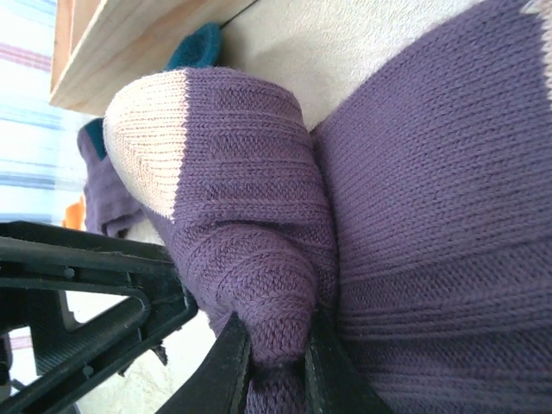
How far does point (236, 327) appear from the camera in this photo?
7.7 cm

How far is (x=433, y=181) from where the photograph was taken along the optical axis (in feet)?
0.268

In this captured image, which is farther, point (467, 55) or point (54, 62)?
point (54, 62)

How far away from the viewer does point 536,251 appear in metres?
0.070

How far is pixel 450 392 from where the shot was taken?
7.5cm

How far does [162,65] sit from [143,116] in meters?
0.148

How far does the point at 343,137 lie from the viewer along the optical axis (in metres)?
0.102

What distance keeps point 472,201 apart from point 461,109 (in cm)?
2.1

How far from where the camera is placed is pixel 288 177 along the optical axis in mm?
96

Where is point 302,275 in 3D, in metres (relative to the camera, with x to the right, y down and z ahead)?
(0.007, 0.018, 0.086)

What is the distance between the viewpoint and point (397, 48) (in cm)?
9.5

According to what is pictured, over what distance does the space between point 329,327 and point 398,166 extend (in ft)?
0.145

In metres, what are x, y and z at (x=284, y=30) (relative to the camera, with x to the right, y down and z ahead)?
(0.004, -0.069, 0.134)

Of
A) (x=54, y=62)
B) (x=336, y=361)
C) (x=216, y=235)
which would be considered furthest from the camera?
(x=54, y=62)

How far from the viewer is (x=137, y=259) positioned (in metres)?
0.094

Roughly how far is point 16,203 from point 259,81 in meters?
0.677

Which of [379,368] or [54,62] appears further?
[54,62]

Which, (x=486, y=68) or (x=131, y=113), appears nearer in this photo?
(x=486, y=68)

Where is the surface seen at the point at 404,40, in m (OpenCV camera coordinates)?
(0.036, -0.046, 0.094)

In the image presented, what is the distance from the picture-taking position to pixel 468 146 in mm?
77

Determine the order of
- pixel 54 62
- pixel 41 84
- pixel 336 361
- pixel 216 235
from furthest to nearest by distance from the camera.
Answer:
1. pixel 41 84
2. pixel 54 62
3. pixel 216 235
4. pixel 336 361

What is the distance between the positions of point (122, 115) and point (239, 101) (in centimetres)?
3.4

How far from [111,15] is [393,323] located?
185 mm
